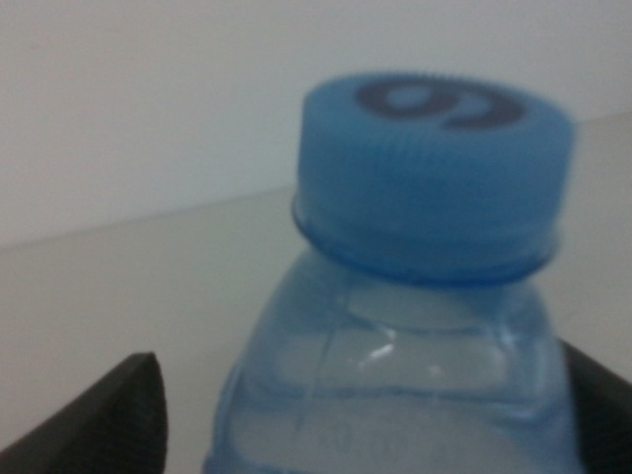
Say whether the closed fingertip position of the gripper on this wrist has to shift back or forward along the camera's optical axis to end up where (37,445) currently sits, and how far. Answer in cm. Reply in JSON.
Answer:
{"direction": "back", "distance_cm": 3.5}

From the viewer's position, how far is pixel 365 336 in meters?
0.301

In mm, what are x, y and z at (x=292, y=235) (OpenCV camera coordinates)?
(-15, -1, 383)

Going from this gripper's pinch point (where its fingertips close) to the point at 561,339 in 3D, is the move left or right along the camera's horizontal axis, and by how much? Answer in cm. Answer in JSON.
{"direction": "right", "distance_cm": 11.5}

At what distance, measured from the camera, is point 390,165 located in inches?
16.59

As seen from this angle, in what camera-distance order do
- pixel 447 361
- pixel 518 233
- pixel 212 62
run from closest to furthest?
pixel 447 361 < pixel 212 62 < pixel 518 233

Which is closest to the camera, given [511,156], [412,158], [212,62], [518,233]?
[212,62]

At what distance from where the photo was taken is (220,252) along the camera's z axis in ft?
1.181

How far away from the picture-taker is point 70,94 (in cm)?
31.7

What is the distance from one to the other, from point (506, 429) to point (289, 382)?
0.095 metres

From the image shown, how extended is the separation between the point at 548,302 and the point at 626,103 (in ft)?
1.137

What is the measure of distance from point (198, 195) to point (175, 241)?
0.114ft

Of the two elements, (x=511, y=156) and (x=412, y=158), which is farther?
(x=511, y=156)

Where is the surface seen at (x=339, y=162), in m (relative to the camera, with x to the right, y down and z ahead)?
(0.016, -0.053, 0.420)

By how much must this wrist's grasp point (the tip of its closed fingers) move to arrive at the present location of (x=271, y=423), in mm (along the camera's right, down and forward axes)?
(-25, 46, 128)

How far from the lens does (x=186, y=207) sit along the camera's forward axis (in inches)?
15.12

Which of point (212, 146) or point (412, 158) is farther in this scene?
point (412, 158)

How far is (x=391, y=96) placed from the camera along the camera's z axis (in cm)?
43.0

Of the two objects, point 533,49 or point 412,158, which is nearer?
point 412,158

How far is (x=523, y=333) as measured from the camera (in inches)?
11.85

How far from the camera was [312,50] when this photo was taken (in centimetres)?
37.9

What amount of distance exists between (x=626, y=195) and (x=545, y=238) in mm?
108

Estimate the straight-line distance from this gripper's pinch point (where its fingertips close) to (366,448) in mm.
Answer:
131

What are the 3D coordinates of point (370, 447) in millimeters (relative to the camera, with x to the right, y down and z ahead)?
(22, 84, 238)

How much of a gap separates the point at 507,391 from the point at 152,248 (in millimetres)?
216

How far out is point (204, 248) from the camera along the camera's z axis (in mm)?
364

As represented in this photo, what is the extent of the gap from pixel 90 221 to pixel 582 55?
422 mm
